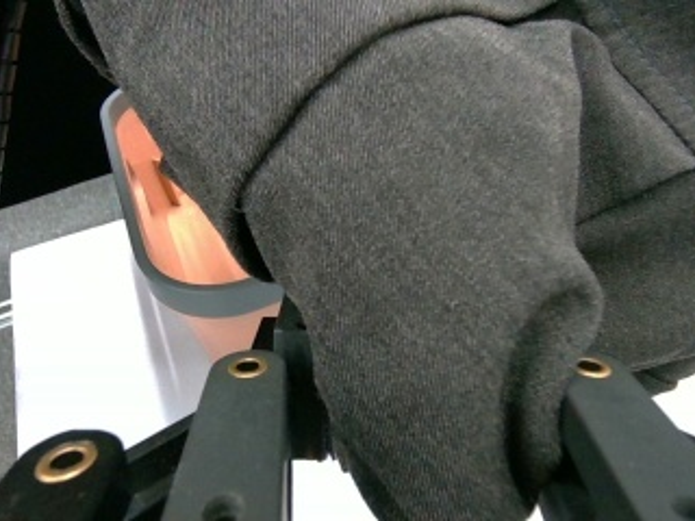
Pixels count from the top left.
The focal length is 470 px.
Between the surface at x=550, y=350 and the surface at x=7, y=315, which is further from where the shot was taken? I'd go with the surface at x=7, y=315.
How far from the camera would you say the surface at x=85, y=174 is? That's 125.1 cm.
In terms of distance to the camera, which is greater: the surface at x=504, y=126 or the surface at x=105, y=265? That's the surface at x=105, y=265.
